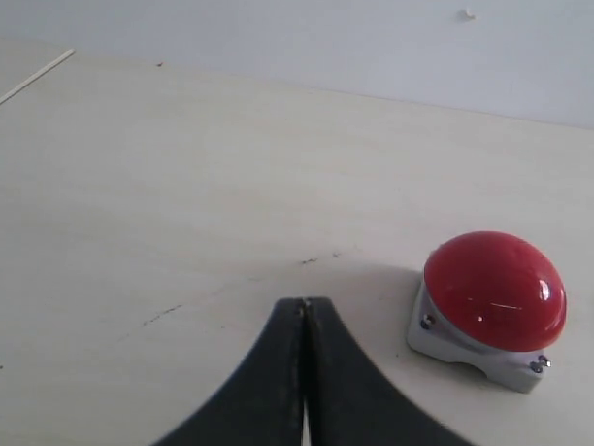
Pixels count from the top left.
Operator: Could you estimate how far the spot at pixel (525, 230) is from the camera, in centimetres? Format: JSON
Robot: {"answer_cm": 45.5}
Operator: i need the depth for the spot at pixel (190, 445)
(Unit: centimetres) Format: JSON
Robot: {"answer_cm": 6.1}
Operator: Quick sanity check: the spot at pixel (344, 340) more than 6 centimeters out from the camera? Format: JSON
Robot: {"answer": true}
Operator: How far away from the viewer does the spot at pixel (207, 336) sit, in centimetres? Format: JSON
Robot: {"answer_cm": 31.7}
